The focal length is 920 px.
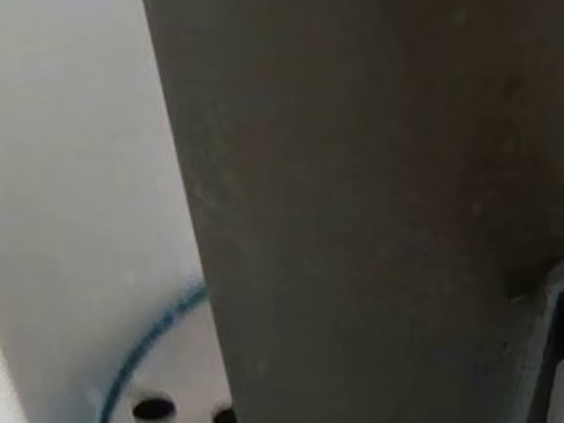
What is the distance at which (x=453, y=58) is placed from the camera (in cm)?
10.8

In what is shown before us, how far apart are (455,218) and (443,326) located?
20 millimetres

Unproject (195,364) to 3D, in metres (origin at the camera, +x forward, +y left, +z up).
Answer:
(0.224, 0.019, -0.036)

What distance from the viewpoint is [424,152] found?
0.387 ft

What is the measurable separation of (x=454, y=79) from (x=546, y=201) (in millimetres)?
25

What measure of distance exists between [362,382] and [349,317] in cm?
1.4

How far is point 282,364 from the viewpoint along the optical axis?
15.7 cm

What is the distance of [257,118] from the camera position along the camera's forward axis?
12.8 centimetres

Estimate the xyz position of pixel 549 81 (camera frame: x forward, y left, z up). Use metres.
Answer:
(0.111, -0.032, 0.016)

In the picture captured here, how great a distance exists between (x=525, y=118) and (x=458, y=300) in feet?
0.104

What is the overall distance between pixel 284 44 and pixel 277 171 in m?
0.021

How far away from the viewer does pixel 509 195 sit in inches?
4.81

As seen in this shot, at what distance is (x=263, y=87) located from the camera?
0.123 metres

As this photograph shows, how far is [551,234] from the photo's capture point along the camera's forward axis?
0.127m

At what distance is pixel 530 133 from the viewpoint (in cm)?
11.6

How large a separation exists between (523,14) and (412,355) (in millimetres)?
58

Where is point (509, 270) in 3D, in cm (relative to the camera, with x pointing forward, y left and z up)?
(13.0, -3.2, -0.8)

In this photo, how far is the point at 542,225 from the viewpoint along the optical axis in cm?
12.6
